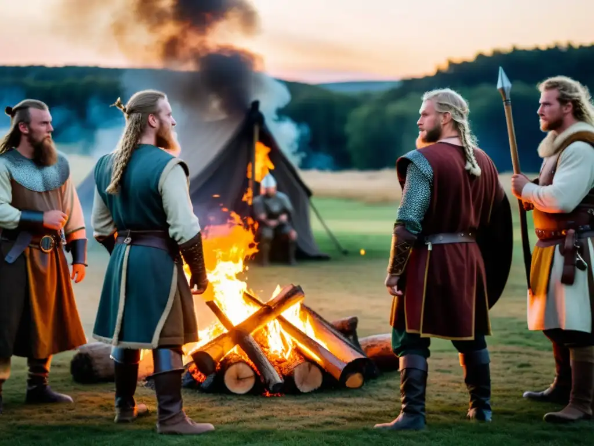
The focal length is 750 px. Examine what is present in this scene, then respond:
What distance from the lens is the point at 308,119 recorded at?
23.8 m

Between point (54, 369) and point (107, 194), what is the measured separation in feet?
6.37

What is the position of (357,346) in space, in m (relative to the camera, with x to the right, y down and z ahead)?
(0.37, 0.75, 4.56)

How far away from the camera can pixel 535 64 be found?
17172 mm

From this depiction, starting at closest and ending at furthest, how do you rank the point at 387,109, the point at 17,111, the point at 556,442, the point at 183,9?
1. the point at 556,442
2. the point at 17,111
3. the point at 183,9
4. the point at 387,109

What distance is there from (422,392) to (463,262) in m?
0.61

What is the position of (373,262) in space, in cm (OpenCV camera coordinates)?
(121, 63, 1178)

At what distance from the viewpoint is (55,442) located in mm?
3178

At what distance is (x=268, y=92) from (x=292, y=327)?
9198 mm

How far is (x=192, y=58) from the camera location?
483 inches

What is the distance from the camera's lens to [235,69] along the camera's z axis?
39.9 ft

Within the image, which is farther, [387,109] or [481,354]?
[387,109]

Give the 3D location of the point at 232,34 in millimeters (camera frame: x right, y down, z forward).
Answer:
(-1058, -3106, 12305)

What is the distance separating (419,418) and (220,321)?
138cm

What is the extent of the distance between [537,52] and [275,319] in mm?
14620

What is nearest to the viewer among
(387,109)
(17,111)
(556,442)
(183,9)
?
(556,442)

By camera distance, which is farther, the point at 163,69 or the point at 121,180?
the point at 163,69

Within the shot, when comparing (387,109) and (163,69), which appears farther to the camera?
(387,109)

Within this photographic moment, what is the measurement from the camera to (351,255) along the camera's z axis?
1289 cm

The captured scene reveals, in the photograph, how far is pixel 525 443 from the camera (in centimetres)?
317

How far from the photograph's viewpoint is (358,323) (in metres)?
6.47

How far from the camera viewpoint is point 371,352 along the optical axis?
4621 mm

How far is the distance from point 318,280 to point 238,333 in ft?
17.7
